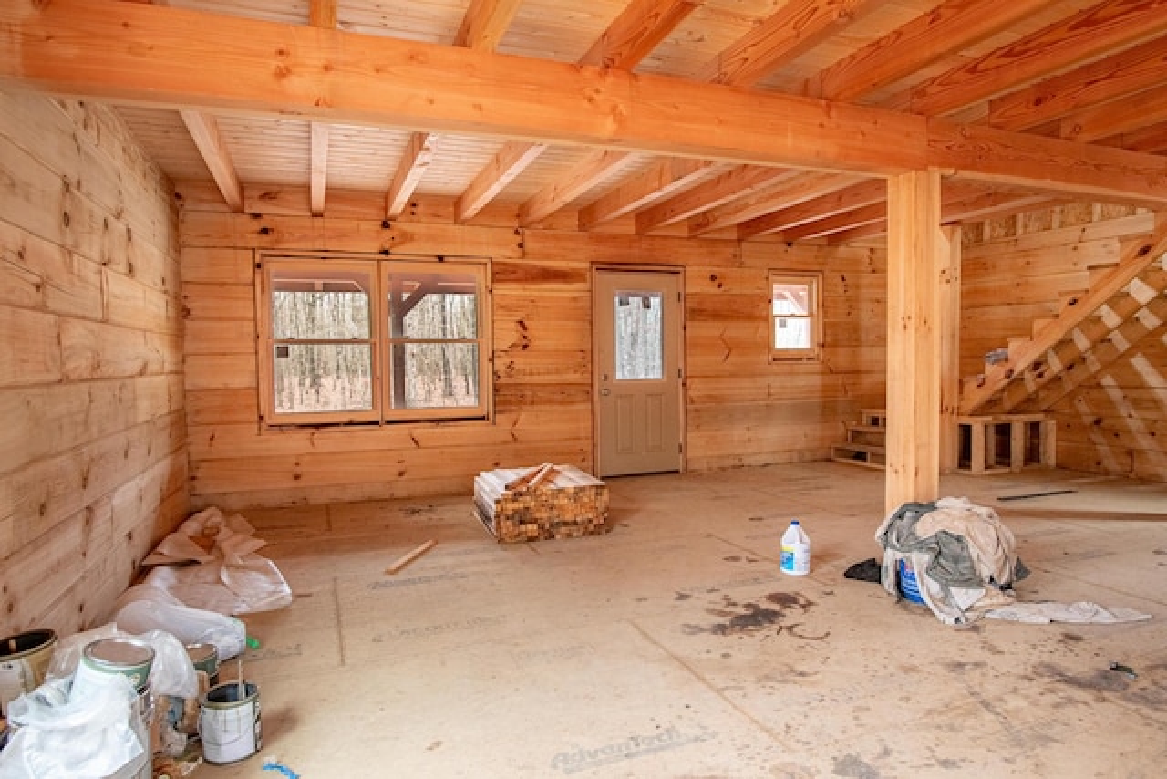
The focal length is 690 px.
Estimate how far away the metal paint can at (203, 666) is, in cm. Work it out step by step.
Edge pixels: (198, 643), (214, 685)
Actual span ≈ 14.8 cm
Apparent span = √((214 − 198)² + (685 − 643)²) = 45 px
Depth = focal length × actual span ÷ apparent span = 690 × 14.8 ÷ 45 = 226.9 cm
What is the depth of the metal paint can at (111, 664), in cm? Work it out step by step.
Edge pixels: (81, 651), (151, 671)
Actual span ≈ 19.2 cm
Apparent span = √((151 − 81)² + (671 − 651)²) = 73 px
Depth = focal length × actual span ÷ apparent span = 690 × 19.2 ÷ 73 = 181.5 cm
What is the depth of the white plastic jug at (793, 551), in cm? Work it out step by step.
Edge pixels: (795, 519), (795, 576)
Actual span ≈ 29.6 cm
Apparent span = 576 − 519 = 57 px
Depth = focal length × actual span ÷ apparent span = 690 × 29.6 ÷ 57 = 358.3 cm
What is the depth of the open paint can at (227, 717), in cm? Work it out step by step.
Edge pixels: (230, 681), (230, 763)
Actual span ≈ 23.5 cm
Apparent span = 763 − 681 = 82 px
Depth = focal length × actual span ÷ apparent span = 690 × 23.5 ÷ 82 = 197.7 cm
